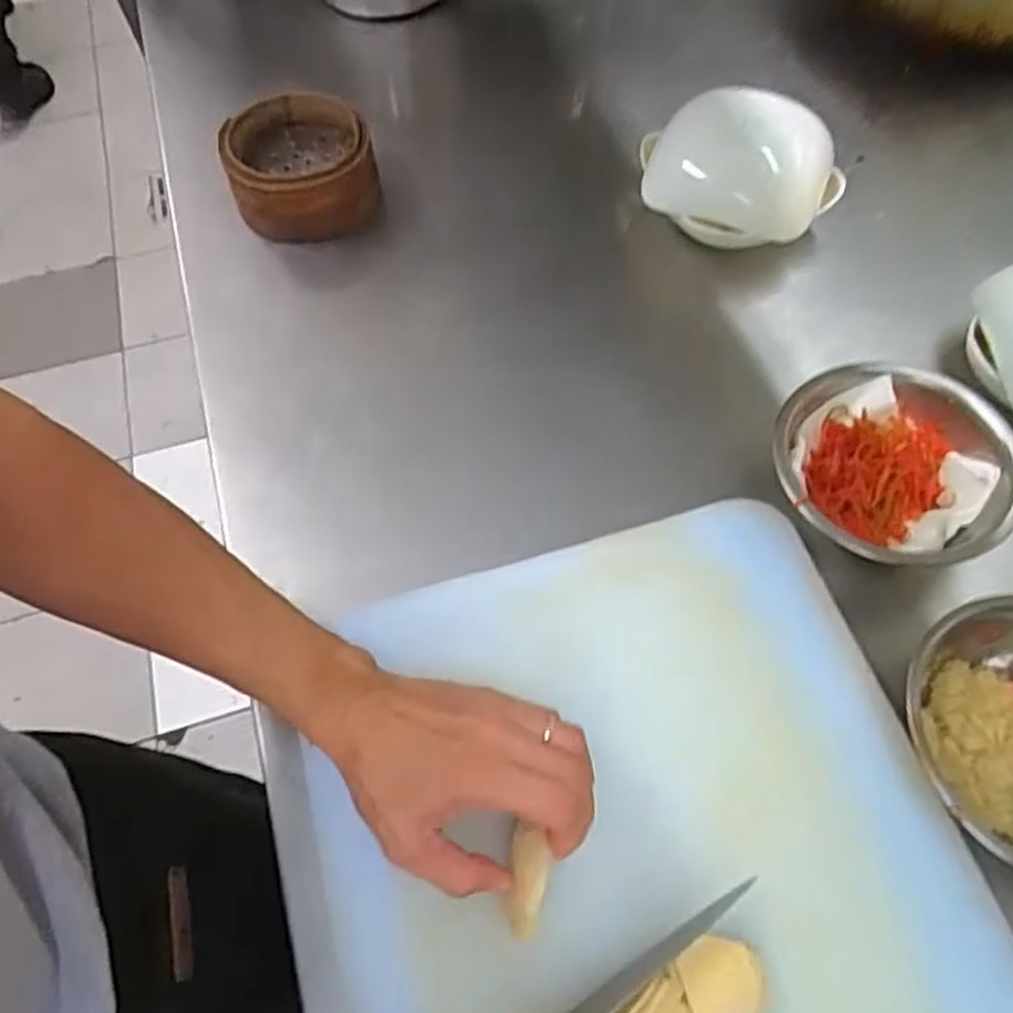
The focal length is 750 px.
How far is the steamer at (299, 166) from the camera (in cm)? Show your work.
Edge pixels: (221, 164), (377, 165)
Physical size ≈ 14.3 cm
Apparent size = sqrt((377 - 221)^2 + (165 - 164)^2) = 156 px
Distance from the camera = focal length * physical size / apparent size = 750 * 14.3 / 156 = 68.8 cm
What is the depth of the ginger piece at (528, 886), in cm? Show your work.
Edge pixels: (530, 824), (523, 938)
Physical size ≈ 5.9 cm
Apparent size = sqrt((530 - 523)^2 + (938 - 824)^2) = 114 px
Distance from the camera = focal length * physical size / apparent size = 750 * 5.9 / 114 = 38.8 cm
